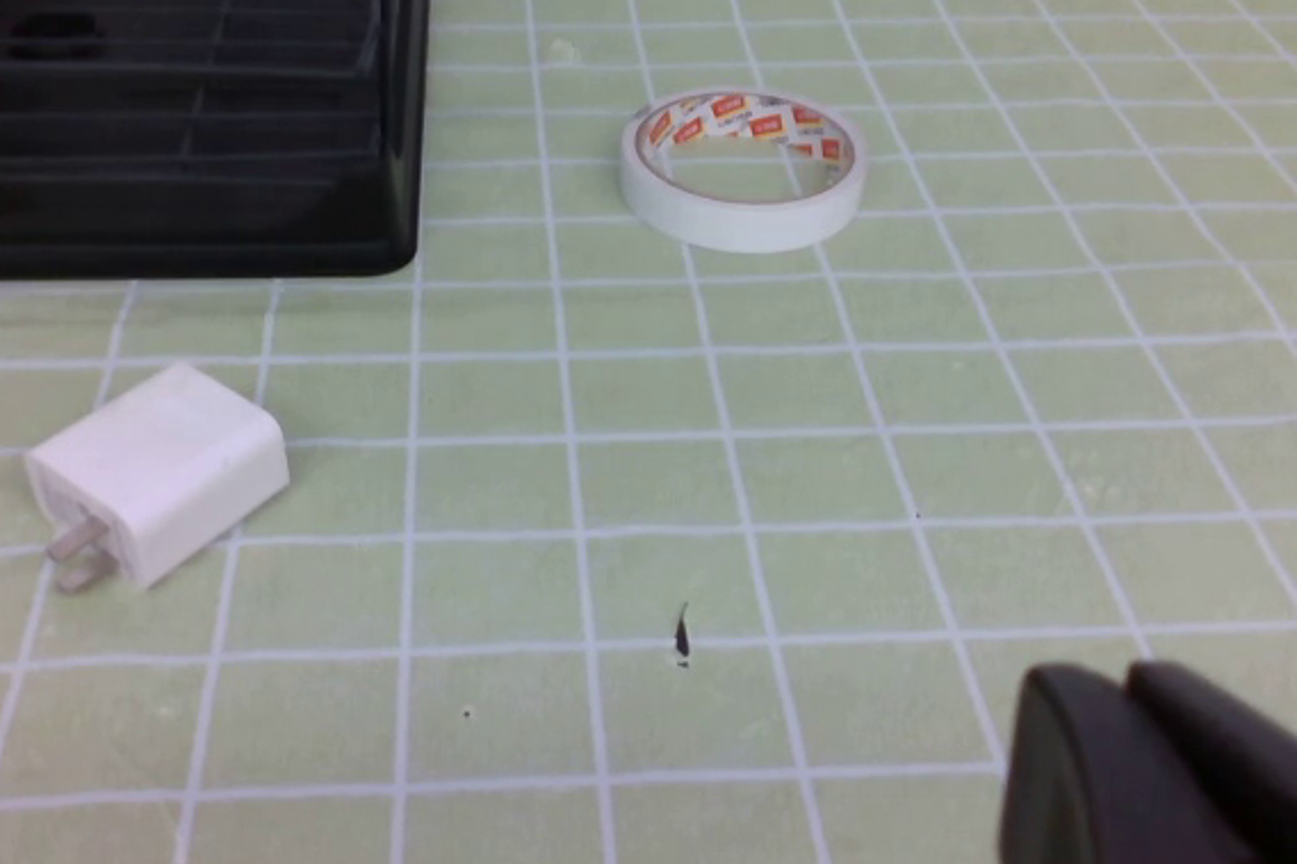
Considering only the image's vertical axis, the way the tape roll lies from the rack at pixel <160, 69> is down.
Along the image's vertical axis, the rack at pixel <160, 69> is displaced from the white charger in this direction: up.
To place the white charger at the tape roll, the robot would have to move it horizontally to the right in the image.
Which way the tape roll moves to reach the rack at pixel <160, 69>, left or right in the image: left.
